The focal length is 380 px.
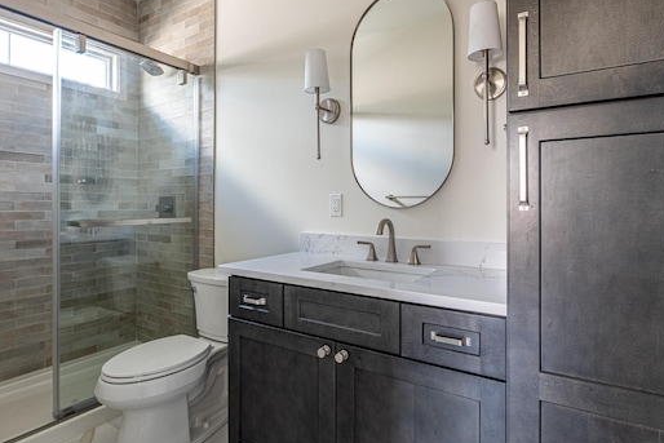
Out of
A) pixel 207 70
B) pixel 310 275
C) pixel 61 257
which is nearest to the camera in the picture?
pixel 310 275

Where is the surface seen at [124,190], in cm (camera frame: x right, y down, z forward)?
(-126, -19, 240)

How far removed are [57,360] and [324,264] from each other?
1.58 m

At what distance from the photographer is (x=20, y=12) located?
1.84 meters

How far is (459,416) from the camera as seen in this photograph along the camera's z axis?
1033 millimetres

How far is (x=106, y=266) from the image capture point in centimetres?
237

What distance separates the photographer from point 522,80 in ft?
3.04

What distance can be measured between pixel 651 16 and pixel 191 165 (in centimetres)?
241

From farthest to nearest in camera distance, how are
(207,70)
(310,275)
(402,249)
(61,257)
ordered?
(207,70) > (61,257) > (402,249) > (310,275)

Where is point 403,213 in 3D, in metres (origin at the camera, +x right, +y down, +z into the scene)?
(0.33, -0.03, 1.75)

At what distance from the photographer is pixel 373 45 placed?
1817 millimetres

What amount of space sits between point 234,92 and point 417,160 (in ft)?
4.27

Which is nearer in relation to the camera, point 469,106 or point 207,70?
point 469,106

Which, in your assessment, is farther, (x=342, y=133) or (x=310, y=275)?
(x=342, y=133)

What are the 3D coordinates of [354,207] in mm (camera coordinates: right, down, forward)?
(116, -69, 1896)

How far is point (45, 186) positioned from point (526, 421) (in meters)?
2.87

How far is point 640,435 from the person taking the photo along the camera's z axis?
2.58 feet

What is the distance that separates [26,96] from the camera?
7.94 feet

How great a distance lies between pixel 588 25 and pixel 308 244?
4.88 ft

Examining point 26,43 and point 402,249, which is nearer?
point 402,249

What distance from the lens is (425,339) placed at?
109 centimetres

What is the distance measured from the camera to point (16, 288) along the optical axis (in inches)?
94.3

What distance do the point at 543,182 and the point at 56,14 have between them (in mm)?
2301
